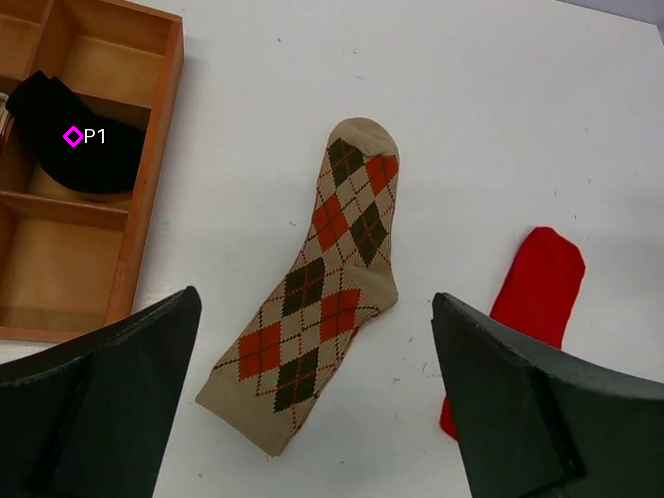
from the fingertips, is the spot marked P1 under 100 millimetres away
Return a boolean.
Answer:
False
